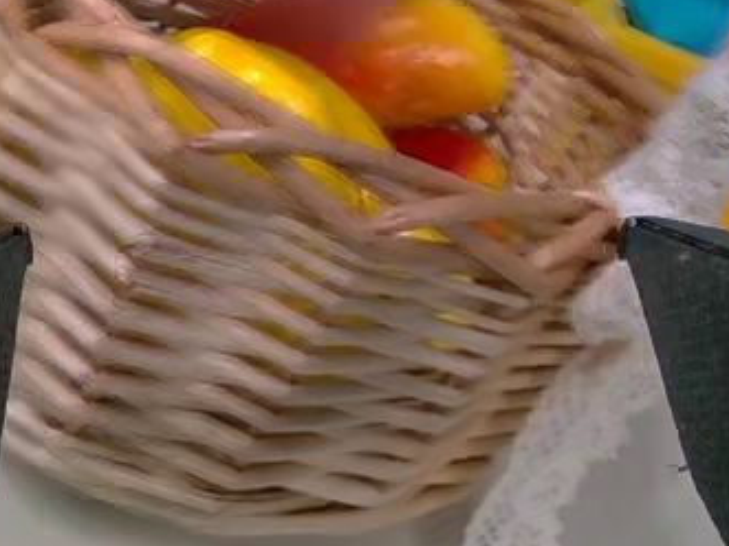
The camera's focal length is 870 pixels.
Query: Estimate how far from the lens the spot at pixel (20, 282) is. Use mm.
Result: About 96 millimetres.
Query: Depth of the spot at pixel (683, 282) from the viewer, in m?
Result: 0.097 metres, roughly.
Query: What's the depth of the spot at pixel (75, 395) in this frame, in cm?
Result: About 17.3 centimetres from the camera.
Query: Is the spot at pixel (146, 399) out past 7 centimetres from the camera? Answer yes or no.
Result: Yes
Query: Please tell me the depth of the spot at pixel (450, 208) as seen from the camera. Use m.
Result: Around 0.149 metres.
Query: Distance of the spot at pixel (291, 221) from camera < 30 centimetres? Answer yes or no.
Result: Yes
